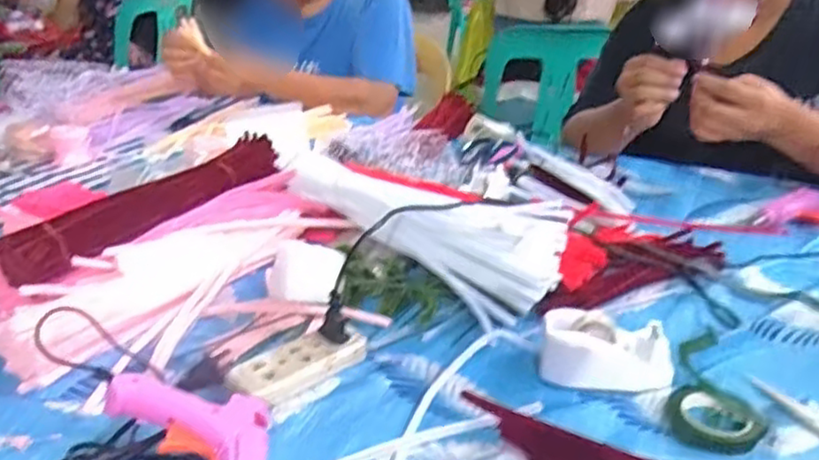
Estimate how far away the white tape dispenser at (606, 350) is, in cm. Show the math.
Opposite edges: (539, 352), (673, 363)
Actual size: about 10.7 cm
Size in the image = sqrt((673 - 539)^2 + (363 - 352)^2) = 134 px
Focal length: about 690 px
Distance from the camera = focal length * actual size / size in the image = 690 * 10.7 / 134 = 55.1 cm
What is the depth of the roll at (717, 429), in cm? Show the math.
Opposite edges: (666, 401), (757, 442)
Actual size: about 7.3 cm
Size in the image = sqrt((757 - 666)^2 + (442 - 401)^2) = 100 px
Distance from the camera = focal length * actual size / size in the image = 690 * 7.3 / 100 = 50.4 cm
